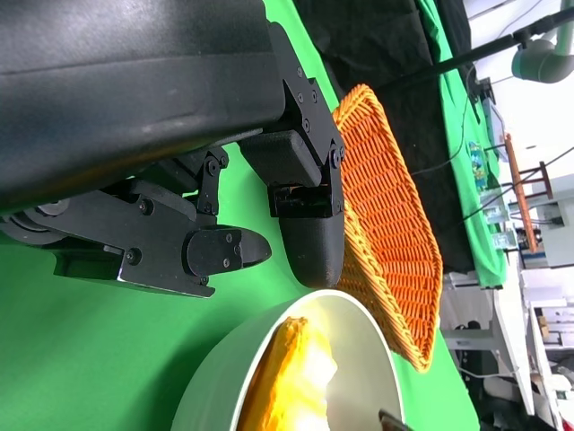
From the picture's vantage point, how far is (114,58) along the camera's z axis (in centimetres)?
5.2

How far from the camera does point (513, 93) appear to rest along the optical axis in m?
1.725

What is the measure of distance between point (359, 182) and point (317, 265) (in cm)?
33.7

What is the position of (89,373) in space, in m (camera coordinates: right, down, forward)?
(-0.115, 0.089, 0.197)

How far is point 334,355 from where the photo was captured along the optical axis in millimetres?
305

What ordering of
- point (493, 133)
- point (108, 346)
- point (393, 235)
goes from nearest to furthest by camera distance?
point (108, 346) < point (393, 235) < point (493, 133)

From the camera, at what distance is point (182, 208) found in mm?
107

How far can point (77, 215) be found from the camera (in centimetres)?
7.4

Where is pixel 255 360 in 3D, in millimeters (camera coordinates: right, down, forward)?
(-18, 67, 164)

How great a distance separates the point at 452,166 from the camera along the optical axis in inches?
33.65

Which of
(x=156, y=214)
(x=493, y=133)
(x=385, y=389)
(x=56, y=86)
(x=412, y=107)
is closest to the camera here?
(x=56, y=86)

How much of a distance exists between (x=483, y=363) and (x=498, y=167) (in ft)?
3.424

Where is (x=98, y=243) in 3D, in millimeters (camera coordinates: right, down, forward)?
(-45, 6, 81)

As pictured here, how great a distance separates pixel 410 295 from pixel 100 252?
17.52 inches

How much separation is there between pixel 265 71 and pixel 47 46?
0.047m

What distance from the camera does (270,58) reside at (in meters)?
0.085

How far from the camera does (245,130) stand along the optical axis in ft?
0.262

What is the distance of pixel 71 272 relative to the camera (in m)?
0.090

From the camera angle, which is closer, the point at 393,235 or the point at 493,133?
the point at 393,235

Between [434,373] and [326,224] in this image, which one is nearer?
[326,224]

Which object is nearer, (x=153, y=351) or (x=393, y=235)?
(x=153, y=351)

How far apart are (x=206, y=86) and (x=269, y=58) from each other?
0.025m

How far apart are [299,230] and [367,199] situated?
1.135 feet
